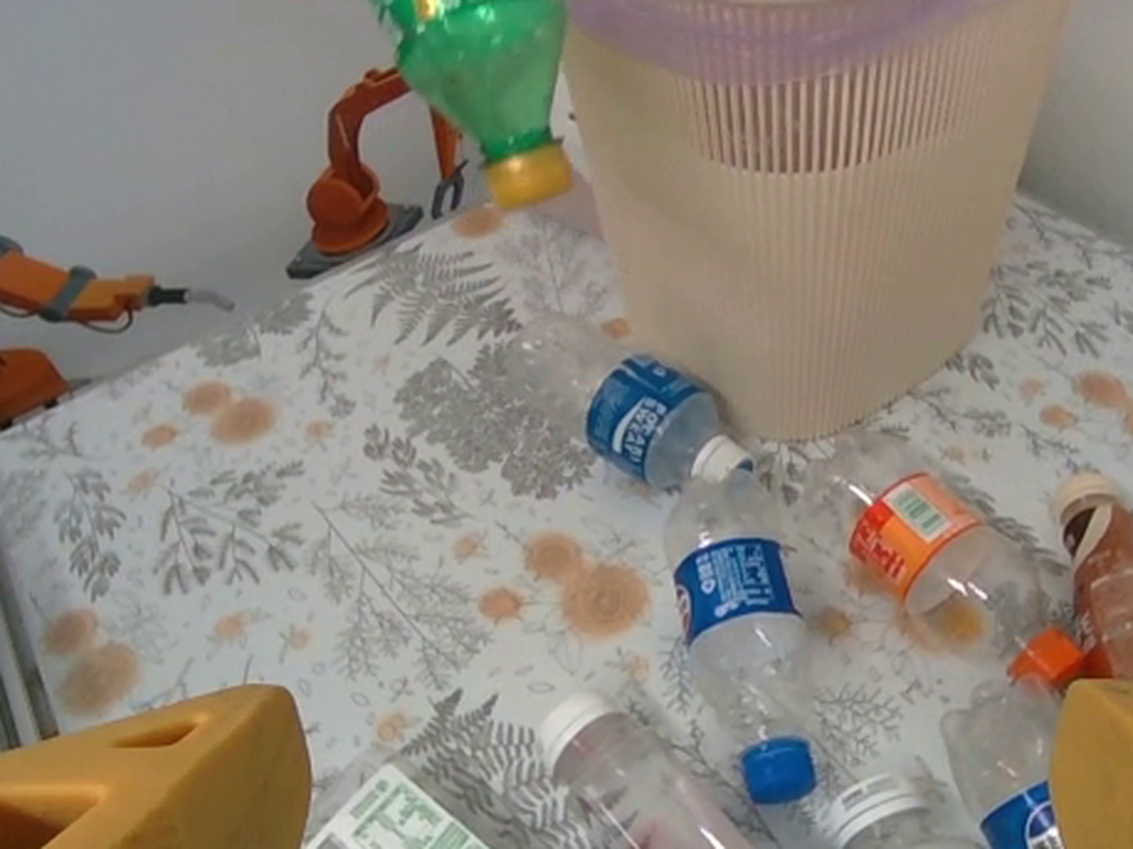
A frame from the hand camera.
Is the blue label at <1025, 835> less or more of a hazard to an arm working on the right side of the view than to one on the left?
more
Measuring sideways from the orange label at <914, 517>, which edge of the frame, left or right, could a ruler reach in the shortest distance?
right
